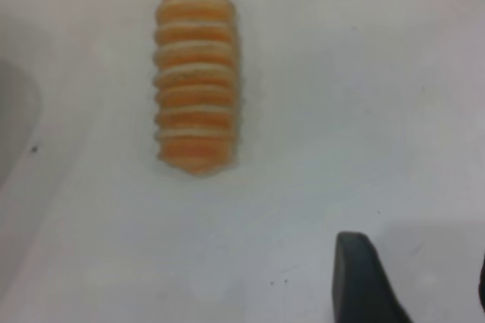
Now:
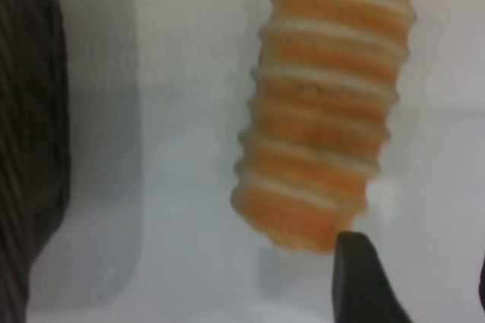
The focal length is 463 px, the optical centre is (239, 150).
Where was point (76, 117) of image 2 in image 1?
[65, 146]
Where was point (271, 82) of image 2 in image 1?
[161, 81]
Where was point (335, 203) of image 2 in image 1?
[208, 132]
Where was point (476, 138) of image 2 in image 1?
[294, 85]
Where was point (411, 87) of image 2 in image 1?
[251, 69]
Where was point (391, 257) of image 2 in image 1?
[265, 167]
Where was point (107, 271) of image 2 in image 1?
[99, 233]
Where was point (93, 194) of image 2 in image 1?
[83, 188]
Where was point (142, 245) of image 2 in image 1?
[118, 209]
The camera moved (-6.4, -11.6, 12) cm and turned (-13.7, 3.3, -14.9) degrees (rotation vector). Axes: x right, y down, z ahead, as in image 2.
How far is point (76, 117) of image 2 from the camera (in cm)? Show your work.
Same point in image 1: (65, 146)
Lens distortion: small
Corrected for the turn = (65, 146) rotated by (13.7, -3.3, 14.9) degrees = (48, -20)
Parallax in y = -20 − 117 = -137 px
Pixels from centre = -20 − 150 = -170 px
Depth = (focal length × move down − pixels from centre × move ahead) / parallax = (463 × (-11.6) − (-170) × 12) / (-137) = (-5370.8 − (-2040)) / (-137) = -3330.8 / (-137) = 24.3 cm
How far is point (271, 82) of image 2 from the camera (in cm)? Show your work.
Same point in image 1: (161, 81)
Lens distortion: small
Corrected for the turn = (161, 81) rotated by (13.7, -3.3, 14.9) degrees = (164, -63)
Parallax in y = -63 − 82 = -145 px
Pixels from centre = -63 − 150 = -213 px
Depth = (focal length × move down − pixels from centre × move ahead) / parallax = (463 × (-11.6) − (-213) × 12) / (-145) = (-5370.8 − (-2556)) / (-145) = -2814.8 / (-145) = 19.4 cm
